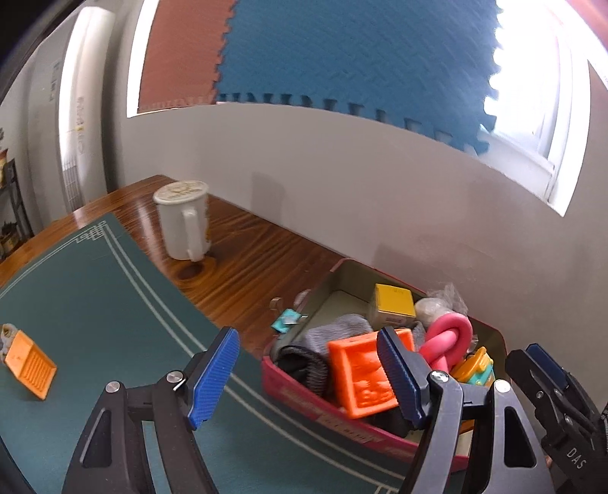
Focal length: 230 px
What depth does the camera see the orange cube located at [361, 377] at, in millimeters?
136mm
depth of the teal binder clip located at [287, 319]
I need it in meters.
0.194m
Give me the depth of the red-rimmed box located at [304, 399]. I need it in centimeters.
15.7cm
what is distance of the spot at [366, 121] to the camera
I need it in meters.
0.267m
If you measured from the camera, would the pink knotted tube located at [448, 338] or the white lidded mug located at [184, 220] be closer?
The pink knotted tube
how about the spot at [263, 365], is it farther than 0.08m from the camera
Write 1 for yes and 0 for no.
1
